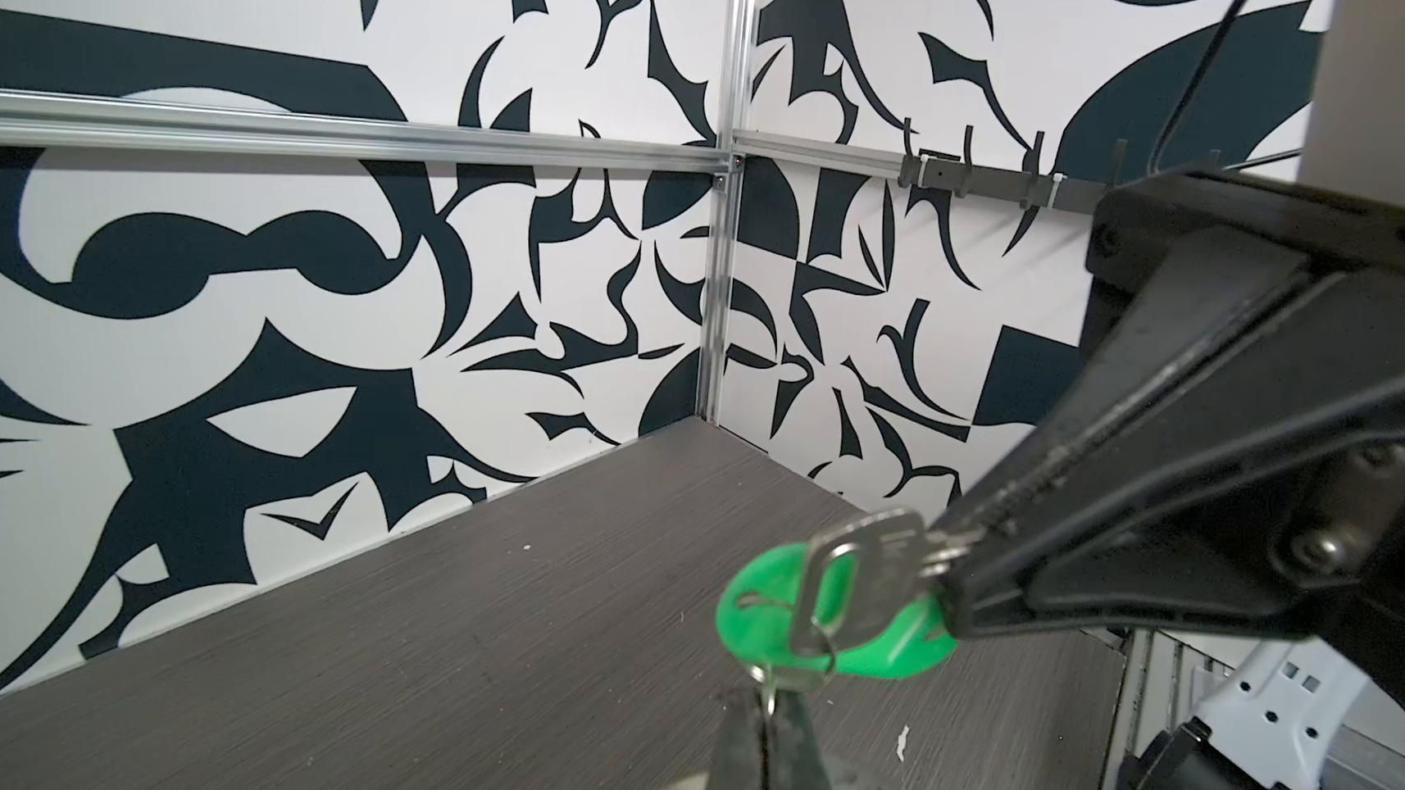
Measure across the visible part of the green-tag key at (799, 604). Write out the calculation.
Physical size ≈ 3.4 cm
Opposite edges: (716, 614), (928, 590)
Size in pixels = √((928 - 716)² + (614 - 590)²) = 213 px
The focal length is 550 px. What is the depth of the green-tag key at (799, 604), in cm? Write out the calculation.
Depth = focal length · physical size / size in pixels = 550 · 3.4 / 213 = 8.8 cm
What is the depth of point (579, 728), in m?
0.477
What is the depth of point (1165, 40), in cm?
54.0
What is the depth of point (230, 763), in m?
0.420
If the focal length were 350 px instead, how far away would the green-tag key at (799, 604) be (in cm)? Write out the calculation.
Depth = focal length · physical size / size in pixels = 350 · 3.4 / 213 = 5.6 cm
